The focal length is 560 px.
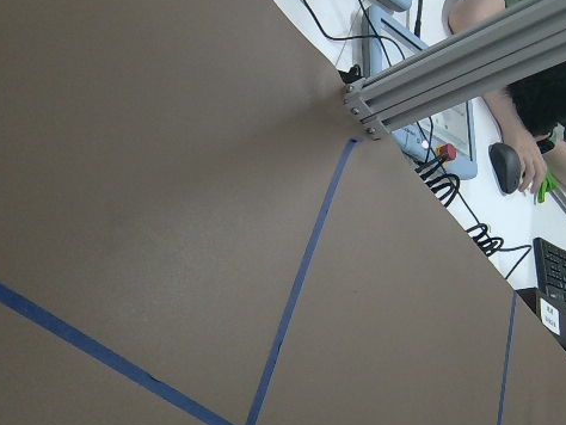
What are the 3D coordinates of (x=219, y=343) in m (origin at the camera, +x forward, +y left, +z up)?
(0.438, 0.051, -0.104)

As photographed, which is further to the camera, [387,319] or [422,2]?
[422,2]

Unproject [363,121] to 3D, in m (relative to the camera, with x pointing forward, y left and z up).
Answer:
(0.634, -0.091, 0.103)

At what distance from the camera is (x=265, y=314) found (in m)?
0.479

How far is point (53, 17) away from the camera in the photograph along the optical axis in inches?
16.11

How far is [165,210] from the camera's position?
0.435 metres

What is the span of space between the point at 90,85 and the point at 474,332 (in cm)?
55.8

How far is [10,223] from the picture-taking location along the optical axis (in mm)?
352

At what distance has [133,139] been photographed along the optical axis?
0.430 metres

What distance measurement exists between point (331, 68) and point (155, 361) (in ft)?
1.262

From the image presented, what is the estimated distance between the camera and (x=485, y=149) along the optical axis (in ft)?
3.684

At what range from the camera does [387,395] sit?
1.860ft

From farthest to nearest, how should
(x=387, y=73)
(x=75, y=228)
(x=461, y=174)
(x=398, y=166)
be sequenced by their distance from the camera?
(x=461, y=174), (x=398, y=166), (x=387, y=73), (x=75, y=228)

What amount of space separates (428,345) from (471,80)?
0.299 metres

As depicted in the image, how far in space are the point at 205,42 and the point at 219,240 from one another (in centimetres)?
18.2

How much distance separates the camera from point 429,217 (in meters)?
0.707

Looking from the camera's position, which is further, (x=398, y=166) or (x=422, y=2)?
(x=422, y=2)

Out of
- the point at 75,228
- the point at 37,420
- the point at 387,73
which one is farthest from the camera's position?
the point at 387,73

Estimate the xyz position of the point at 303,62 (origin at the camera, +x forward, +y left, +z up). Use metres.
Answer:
(0.600, -0.022, 0.159)

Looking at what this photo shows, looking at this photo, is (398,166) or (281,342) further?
(398,166)

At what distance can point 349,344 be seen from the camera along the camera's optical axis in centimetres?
54.5

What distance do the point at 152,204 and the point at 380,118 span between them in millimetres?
305

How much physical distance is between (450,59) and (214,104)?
0.760 feet
